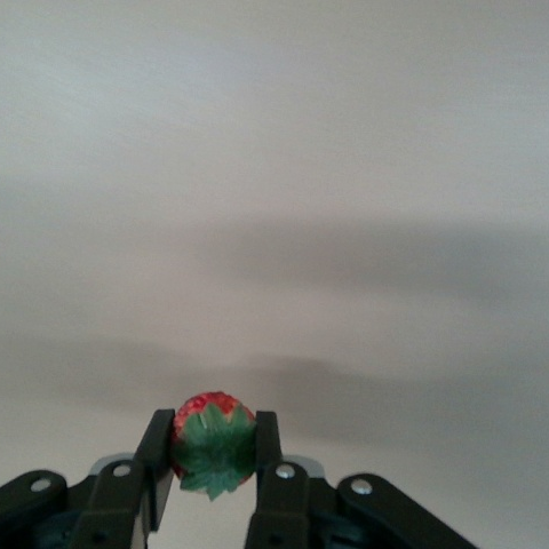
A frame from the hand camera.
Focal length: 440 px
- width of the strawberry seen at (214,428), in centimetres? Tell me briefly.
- About 2.6 cm across.
